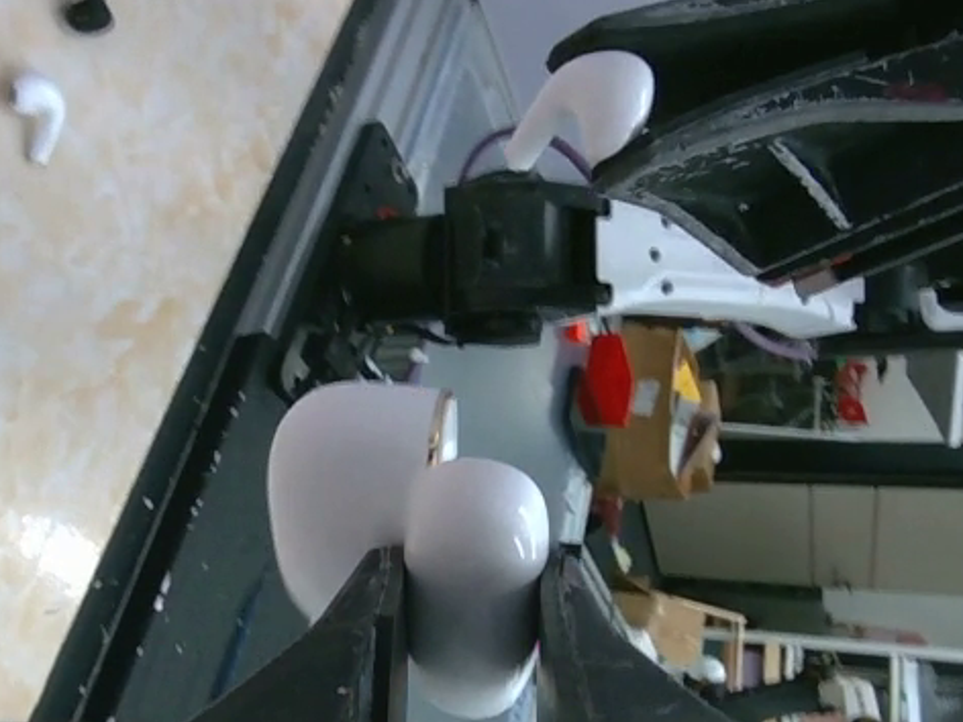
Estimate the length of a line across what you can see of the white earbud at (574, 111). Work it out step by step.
Actual size ≈ 1.7 cm
Opposite edges: (546, 85), (616, 150)
Size in pixels = sqrt((616 - 546)^2 + (150 - 85)^2) = 96 px
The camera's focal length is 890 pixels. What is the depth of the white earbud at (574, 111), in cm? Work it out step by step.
Depth = focal length * actual size / size in pixels = 890 * 1.7 / 96 = 15.8 cm
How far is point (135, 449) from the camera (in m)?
0.380
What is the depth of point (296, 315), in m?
0.475
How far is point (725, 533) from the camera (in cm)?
482.3
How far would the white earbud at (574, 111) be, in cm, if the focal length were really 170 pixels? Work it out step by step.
Depth = focal length * actual size / size in pixels = 170 * 1.7 / 96 = 3.0 cm
